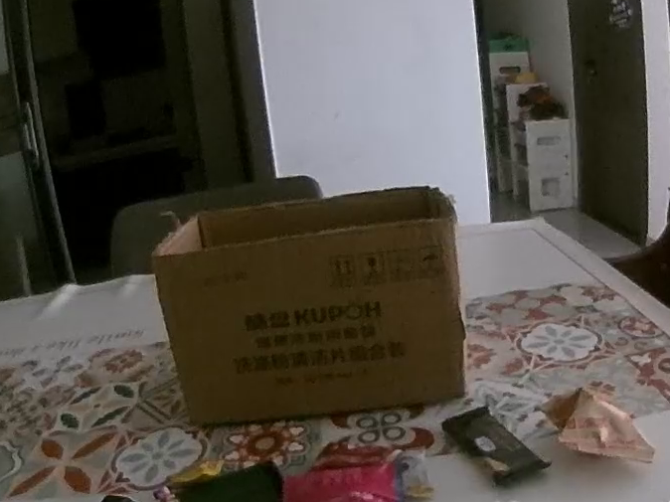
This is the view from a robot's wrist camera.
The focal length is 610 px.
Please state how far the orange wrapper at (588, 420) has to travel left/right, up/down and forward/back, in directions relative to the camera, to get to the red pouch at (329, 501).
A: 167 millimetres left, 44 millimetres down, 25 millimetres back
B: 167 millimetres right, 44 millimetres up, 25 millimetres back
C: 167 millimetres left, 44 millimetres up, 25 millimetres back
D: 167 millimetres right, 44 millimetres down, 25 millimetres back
A
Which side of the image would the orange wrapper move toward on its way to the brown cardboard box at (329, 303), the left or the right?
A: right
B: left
B
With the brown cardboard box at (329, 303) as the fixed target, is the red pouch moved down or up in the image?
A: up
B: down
A
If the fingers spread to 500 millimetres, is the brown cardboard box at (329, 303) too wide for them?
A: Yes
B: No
B
